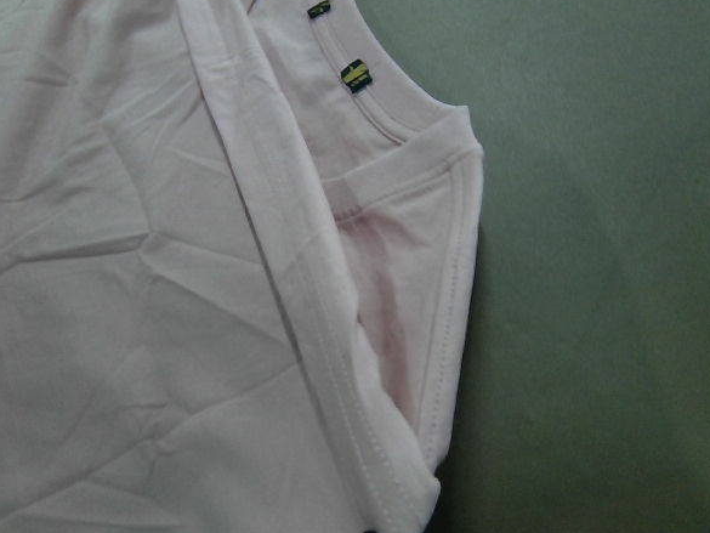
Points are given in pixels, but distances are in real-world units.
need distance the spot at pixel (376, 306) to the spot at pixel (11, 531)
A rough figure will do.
7in
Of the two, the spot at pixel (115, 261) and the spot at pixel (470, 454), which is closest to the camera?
the spot at pixel (470, 454)
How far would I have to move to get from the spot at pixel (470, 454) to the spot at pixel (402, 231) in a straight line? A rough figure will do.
4in
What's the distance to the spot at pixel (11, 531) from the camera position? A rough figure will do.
9in
